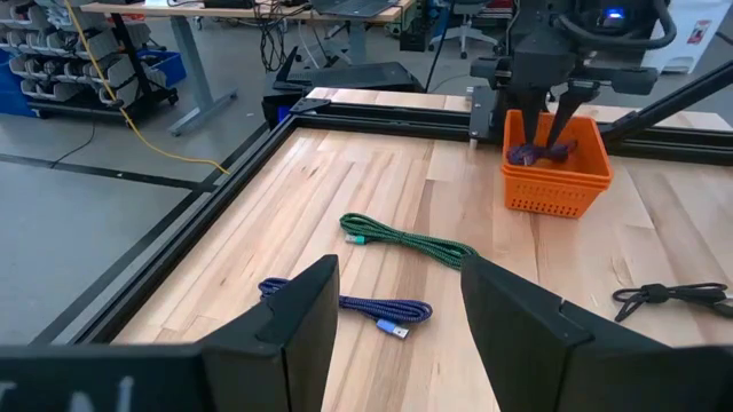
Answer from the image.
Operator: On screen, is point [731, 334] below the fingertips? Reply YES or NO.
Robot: YES
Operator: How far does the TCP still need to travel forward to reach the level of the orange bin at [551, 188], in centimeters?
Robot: 32.1 centimeters
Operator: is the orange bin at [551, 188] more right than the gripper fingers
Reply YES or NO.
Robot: YES
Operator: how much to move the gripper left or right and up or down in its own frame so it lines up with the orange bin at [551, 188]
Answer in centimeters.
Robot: right: 20.2 centimeters and down: 6.9 centimeters
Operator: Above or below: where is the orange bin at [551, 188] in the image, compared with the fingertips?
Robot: above
